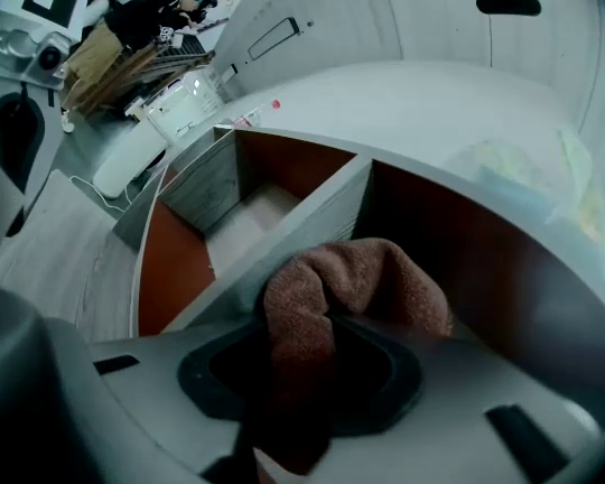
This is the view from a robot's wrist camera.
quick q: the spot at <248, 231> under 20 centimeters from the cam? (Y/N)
N
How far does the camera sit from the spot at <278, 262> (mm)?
92 millimeters
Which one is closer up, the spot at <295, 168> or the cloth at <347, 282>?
The cloth at <347, 282>
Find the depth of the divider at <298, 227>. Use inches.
3.5 inches
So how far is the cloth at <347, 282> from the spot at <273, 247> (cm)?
4.7 centimeters
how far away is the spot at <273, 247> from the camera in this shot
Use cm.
8.6 centimeters
